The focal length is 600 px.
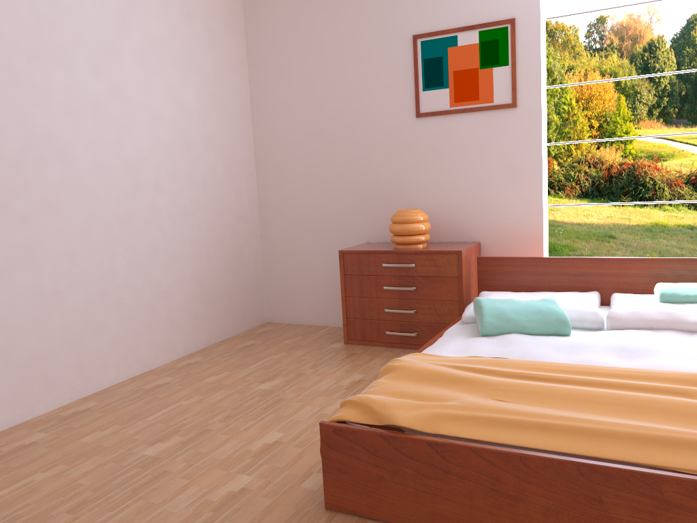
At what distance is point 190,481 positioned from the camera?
222 cm

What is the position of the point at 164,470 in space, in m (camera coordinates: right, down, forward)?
(-0.71, 0.80, 2.31)

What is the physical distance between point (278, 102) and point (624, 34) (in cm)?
308

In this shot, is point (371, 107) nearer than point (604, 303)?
No

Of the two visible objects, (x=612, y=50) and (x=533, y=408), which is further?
(x=612, y=50)

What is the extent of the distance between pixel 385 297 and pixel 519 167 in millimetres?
1143

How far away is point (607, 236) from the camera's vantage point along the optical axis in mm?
5446

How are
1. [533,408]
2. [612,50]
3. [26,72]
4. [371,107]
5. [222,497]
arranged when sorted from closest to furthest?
1. [533,408]
2. [222,497]
3. [26,72]
4. [371,107]
5. [612,50]

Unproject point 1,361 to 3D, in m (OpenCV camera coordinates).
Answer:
(-1.61, 0.46, 2.80)

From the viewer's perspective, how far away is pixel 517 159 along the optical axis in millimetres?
3692

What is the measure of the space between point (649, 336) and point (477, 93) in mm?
1824

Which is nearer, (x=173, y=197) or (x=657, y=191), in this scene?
(x=173, y=197)

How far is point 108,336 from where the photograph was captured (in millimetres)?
3346

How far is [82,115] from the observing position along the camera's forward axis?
3.18 meters

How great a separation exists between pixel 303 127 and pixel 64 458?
2.70 meters

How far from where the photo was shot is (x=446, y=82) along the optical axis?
12.5 feet

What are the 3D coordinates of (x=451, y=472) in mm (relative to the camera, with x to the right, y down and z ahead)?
(298, 612, 1747)

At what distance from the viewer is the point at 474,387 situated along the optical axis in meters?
2.08

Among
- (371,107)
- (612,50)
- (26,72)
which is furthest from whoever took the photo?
(612,50)

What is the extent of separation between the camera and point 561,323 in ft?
8.95

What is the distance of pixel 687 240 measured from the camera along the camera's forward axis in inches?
204

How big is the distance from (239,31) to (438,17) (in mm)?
1477

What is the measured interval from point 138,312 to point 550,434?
2.58 metres
